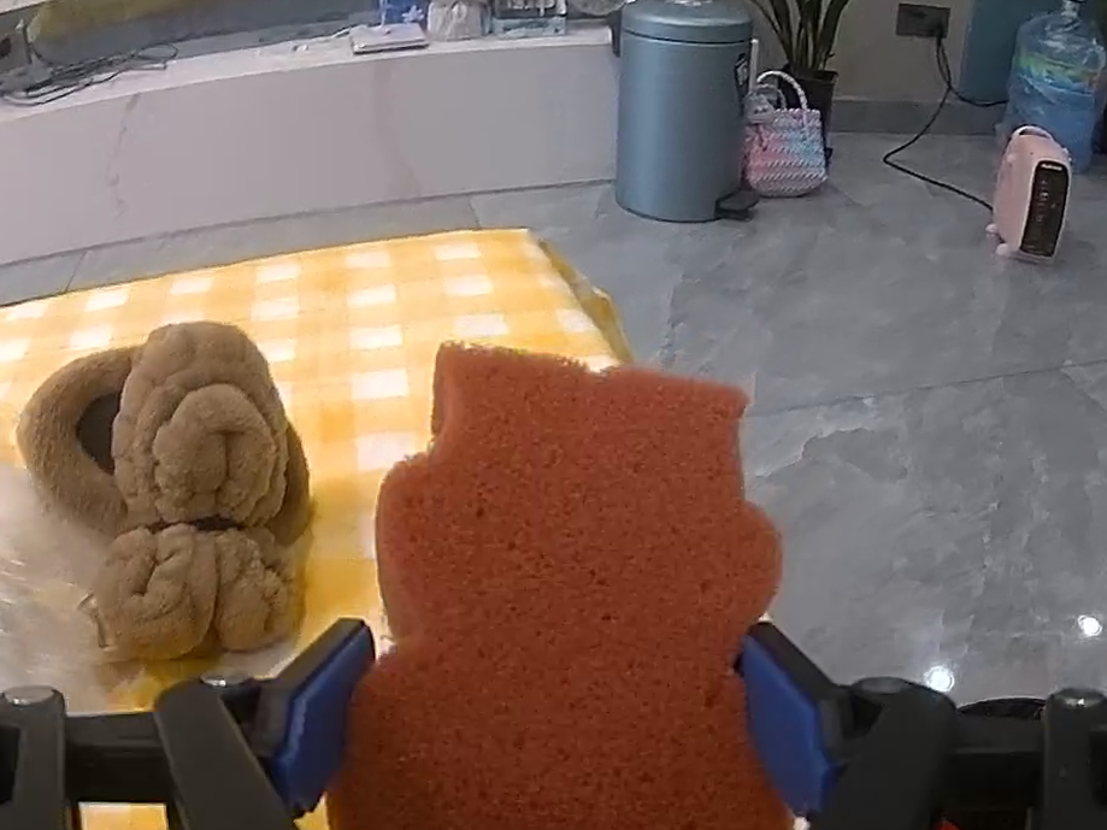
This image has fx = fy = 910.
<question>To get to the blue-grey bin at column 684, row 105, does the orange bear-shaped sponge need to travel up or down in the frame?</question>
<answer>Up.</answer>
<question>Is the blue-grey bin at column 684, row 105 wider than a width of 50 cm? (yes/no)</question>
<answer>No.</answer>
<question>Along the horizontal axis of the image, is the orange bear-shaped sponge left or right of the brown plush dog?</question>
<answer>Right.</answer>
<question>is the brown plush dog left or right of the blue-grey bin at column 684, row 105 in this picture?</question>
<answer>Left.</answer>
<question>Does the blue-grey bin at column 684, row 105 have to move farther from or closer to the camera to get to the orange bear-shaped sponge?</question>
<answer>Closer.</answer>
<question>Tell me whether the blue-grey bin at column 684, row 105 has to head closer to the camera or farther from the camera to reach the brown plush dog.</question>
<answer>Closer.</answer>
<question>Considering only the vertical axis of the image, is the brown plush dog down or up from the blue-grey bin at column 684, row 105?</question>
<answer>Down.</answer>
